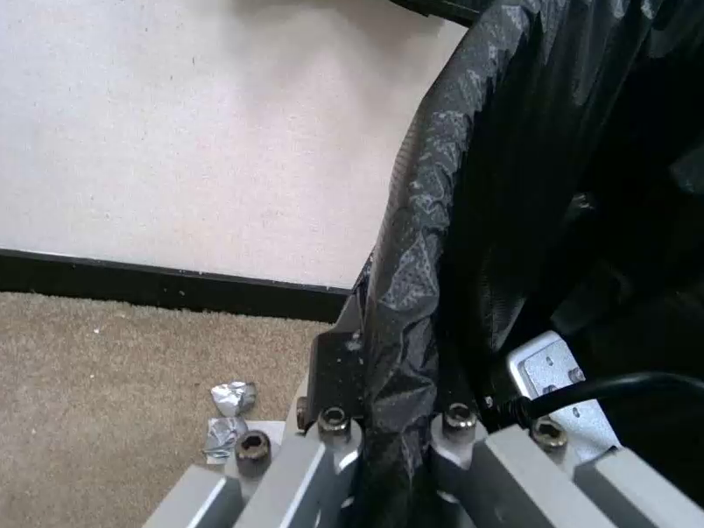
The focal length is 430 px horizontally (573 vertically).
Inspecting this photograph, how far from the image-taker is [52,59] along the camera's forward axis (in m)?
0.483

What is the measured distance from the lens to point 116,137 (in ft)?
1.762

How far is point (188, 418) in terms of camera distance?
0.552 meters

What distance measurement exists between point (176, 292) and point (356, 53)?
1.230ft

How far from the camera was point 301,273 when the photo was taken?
2.239 ft

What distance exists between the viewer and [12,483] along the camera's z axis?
444mm

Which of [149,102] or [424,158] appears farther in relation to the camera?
[149,102]

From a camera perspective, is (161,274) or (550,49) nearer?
(550,49)

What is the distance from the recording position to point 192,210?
0.601 meters

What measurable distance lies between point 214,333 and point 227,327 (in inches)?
0.83

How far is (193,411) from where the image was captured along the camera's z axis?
562mm

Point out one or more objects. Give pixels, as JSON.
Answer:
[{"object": "crinkly black film", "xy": [411, 258]}]

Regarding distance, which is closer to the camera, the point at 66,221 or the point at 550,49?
the point at 550,49

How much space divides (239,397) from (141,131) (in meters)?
0.293

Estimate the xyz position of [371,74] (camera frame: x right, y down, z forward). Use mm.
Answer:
(25, -183, 558)

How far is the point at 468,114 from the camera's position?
0.443ft

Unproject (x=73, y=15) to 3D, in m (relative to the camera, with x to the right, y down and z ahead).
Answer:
(-0.310, -0.207, 0.468)

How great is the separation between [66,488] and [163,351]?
183 mm
